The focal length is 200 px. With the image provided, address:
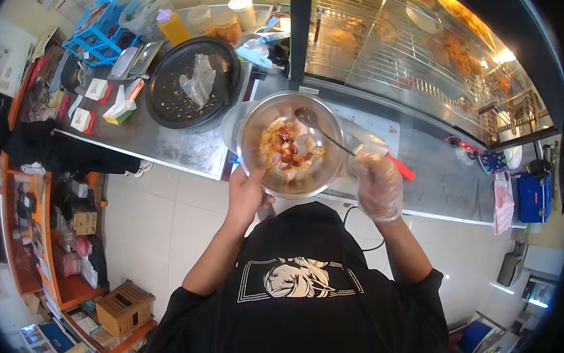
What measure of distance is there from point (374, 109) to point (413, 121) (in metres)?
0.175

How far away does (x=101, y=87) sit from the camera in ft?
1.998

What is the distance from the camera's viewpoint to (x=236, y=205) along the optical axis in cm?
35.8

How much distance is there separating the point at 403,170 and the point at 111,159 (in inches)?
83.02

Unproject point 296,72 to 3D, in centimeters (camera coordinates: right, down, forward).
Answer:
(4.4, -27.7, 49.5)

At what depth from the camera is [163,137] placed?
2.130 feet

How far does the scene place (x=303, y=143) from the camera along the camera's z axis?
1.487ft

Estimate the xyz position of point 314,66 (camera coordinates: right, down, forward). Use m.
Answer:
(0.102, -0.322, 0.534)

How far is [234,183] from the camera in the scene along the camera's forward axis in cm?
36.7

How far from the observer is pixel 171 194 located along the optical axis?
1.442 metres

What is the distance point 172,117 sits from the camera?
599mm

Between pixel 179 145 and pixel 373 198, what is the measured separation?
0.631 meters

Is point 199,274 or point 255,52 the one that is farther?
point 255,52

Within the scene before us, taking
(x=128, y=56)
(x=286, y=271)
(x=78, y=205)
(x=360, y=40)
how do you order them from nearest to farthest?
(x=286, y=271)
(x=360, y=40)
(x=128, y=56)
(x=78, y=205)

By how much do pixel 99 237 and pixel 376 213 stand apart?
7.596 feet

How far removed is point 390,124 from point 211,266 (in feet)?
2.254

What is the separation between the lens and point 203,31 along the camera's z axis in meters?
0.579

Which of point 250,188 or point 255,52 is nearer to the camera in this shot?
point 250,188

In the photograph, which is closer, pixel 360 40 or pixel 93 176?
pixel 360 40

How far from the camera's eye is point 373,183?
0.313m

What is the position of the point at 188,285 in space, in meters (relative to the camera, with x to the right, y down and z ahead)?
(-0.184, 0.225, 0.337)

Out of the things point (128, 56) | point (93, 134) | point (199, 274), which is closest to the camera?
point (199, 274)

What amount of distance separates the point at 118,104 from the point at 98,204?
1.433m
